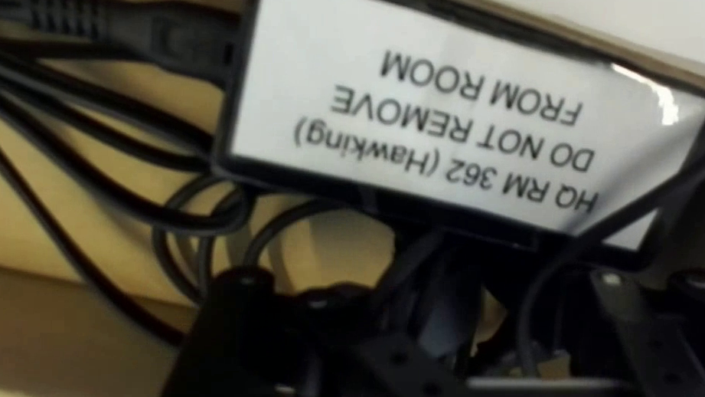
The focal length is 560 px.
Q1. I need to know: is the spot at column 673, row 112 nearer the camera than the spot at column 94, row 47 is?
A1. yes

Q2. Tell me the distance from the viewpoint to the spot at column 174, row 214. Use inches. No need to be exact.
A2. 7 inches

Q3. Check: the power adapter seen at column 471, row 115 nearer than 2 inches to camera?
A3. no

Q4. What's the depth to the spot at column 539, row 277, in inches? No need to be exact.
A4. 5 inches

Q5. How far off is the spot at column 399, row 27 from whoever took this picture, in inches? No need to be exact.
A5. 4 inches

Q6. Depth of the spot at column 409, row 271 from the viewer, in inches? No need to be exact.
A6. 5 inches

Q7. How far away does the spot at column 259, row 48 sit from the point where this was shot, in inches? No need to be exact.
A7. 4 inches

